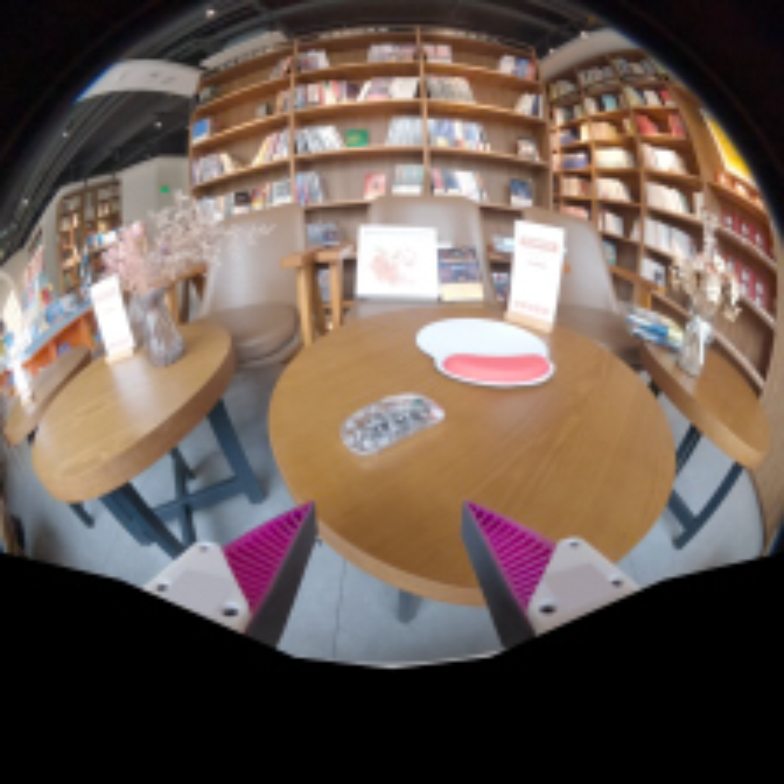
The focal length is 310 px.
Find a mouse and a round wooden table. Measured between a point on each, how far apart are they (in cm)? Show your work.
Mouse: at (390, 425), depth ≈ 31.8 cm
Round wooden table: at (491, 474), depth ≈ 27.9 cm
Difference across the image ≈ 10.8 cm
Depth difference = 31.8 - 27.9 = 3.9 cm
Total distance = √(difference across the image² + depth difference²) = √(10.8² + 3.9²) = 11.5 cm
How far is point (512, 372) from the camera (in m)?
0.403
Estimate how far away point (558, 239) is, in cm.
47.3
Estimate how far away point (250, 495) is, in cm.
79.3
